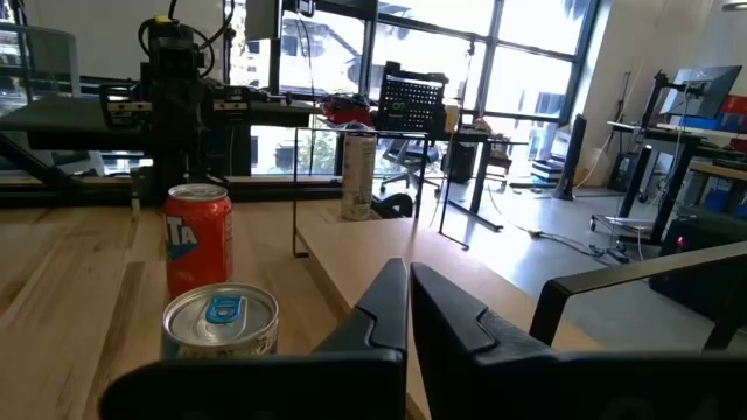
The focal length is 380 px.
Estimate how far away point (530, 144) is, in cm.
478.3
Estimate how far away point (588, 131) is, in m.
4.74
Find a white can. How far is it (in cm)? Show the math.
Pixel: (358, 159)
Opposite edges: (343, 175), (372, 177)
Span in the image = √((372 − 343)² + (177 − 175)²) = 29 px
Physical span ≈ 5.2 cm
Depth = focal length × physical span ÷ span in the image = 380 × 5.2 ÷ 29 = 68.1 cm
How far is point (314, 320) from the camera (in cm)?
40.8
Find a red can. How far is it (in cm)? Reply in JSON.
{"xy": [199, 209], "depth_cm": 35.3}
